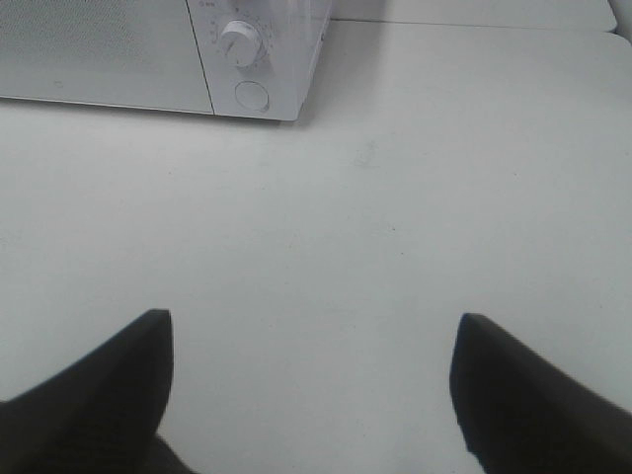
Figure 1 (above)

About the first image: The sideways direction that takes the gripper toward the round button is left.
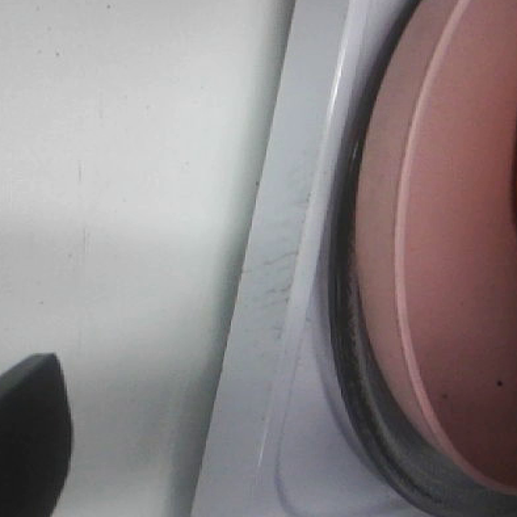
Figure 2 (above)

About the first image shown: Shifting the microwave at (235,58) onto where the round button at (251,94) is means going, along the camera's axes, 0.8 centimetres right, 2.0 centimetres down and 4.7 centimetres forward.
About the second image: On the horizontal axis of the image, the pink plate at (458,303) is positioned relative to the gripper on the right.
